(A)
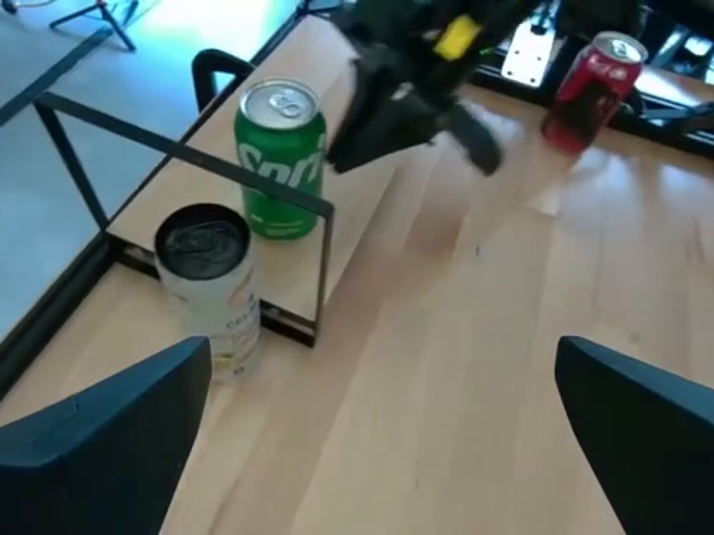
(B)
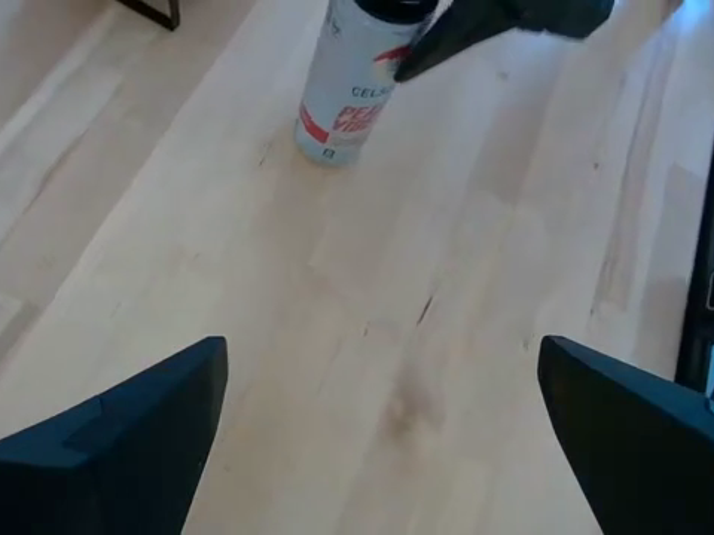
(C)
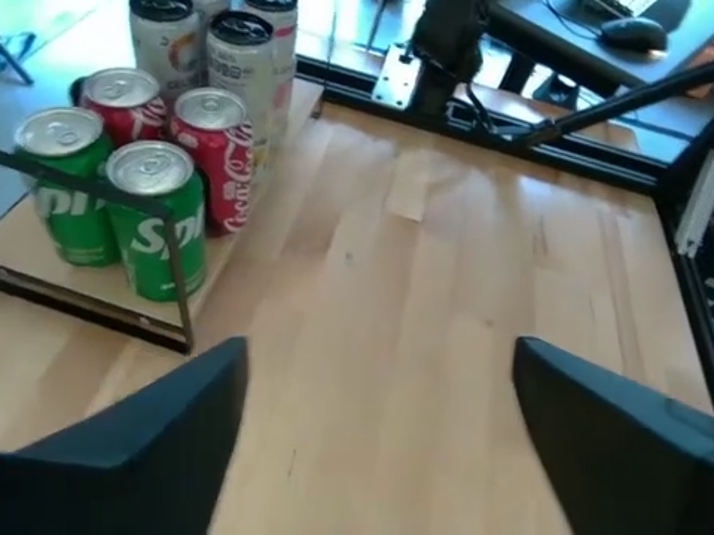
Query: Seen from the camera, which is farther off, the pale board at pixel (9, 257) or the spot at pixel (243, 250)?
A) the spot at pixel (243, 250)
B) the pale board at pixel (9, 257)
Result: A
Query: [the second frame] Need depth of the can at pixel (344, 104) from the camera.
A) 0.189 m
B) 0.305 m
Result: B
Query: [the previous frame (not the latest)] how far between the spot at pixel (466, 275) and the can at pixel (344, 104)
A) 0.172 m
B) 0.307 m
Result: A
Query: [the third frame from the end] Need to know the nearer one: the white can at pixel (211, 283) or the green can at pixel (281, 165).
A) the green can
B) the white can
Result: B
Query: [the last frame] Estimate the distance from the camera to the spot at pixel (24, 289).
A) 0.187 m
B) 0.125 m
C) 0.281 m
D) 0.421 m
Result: D
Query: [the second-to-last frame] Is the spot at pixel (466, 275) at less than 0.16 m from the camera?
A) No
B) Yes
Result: A
